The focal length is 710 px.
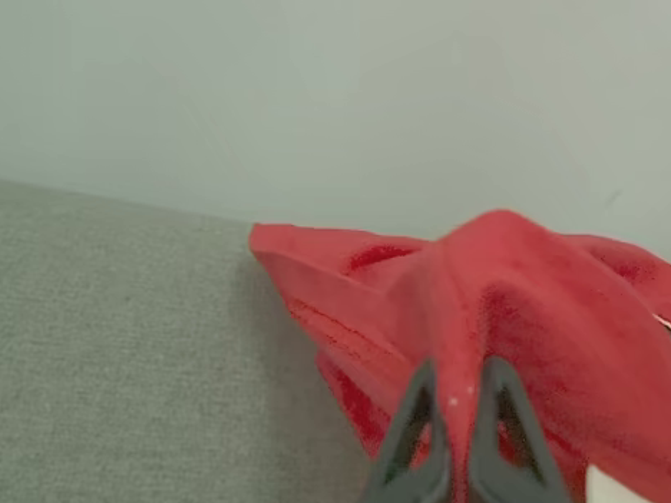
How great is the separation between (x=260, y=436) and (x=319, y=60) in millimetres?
300

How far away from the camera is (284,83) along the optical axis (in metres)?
0.464

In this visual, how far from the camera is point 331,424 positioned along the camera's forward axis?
223 mm

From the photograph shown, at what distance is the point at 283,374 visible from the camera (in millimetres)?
243

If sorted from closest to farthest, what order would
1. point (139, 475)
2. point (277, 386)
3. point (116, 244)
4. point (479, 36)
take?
point (139, 475), point (277, 386), point (116, 244), point (479, 36)

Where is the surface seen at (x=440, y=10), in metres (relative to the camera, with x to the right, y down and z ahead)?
(0.066, -0.150, 0.444)

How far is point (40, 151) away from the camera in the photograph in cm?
48.3

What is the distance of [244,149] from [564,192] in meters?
0.230

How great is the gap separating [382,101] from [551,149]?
0.415 ft

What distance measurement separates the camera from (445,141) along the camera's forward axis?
0.487 metres

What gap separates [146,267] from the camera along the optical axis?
0.969ft

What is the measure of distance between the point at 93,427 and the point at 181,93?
0.299 metres

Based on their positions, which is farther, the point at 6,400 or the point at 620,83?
the point at 620,83

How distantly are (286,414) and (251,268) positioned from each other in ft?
0.317

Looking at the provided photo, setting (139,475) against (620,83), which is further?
(620,83)

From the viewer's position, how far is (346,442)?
0.217 metres

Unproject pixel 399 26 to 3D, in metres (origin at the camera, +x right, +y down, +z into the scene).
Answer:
(0.040, -0.140, 0.448)

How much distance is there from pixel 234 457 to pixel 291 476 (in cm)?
1.7

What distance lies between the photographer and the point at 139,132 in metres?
0.478

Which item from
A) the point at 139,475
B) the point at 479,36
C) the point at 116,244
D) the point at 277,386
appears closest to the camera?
the point at 139,475

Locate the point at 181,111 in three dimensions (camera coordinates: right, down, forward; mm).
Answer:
(-95, -88, 472)

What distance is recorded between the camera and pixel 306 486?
0.649 ft
